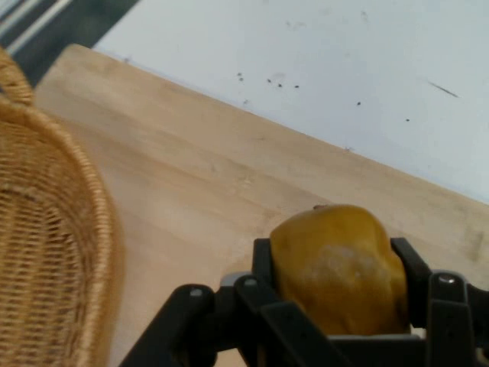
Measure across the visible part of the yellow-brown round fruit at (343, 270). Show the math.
True size: about 4.1 cm
Endpoints: (275, 274), (404, 267)
Size in the image = sqrt((404 - 275)^2 + (274 - 267)^2) = 129 px
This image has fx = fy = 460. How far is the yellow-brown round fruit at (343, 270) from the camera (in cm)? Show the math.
Distance from the camera = focal length * true size / size in the image = 460 * 4.1 / 129 = 14.6 cm
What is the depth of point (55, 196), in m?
0.352
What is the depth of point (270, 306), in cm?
11.3
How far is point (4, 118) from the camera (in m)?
0.325
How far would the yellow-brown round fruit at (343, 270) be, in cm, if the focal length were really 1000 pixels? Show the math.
Distance from the camera = focal length * true size / size in the image = 1000 * 4.1 / 129 = 31.8 cm
